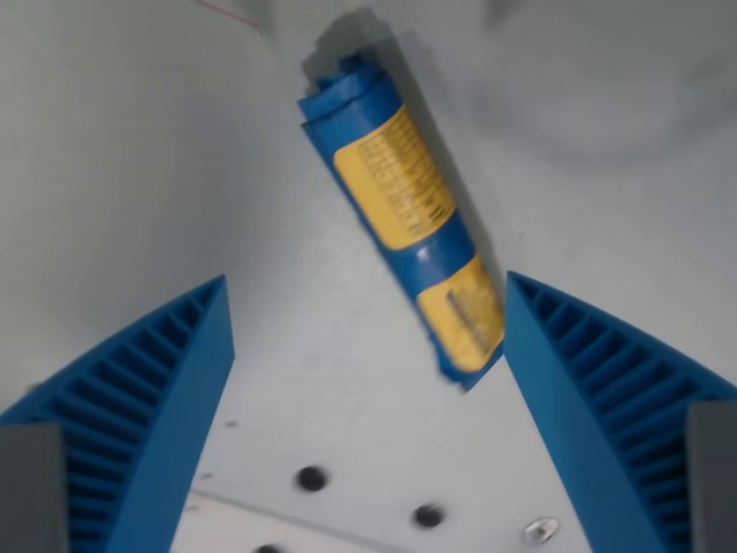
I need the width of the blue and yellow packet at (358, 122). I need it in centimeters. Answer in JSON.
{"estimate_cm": 3.6}
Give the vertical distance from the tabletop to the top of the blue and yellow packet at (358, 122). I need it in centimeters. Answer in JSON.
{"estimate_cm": 2.8}
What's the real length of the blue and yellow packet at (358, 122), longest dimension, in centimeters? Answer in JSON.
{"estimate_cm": 14.3}
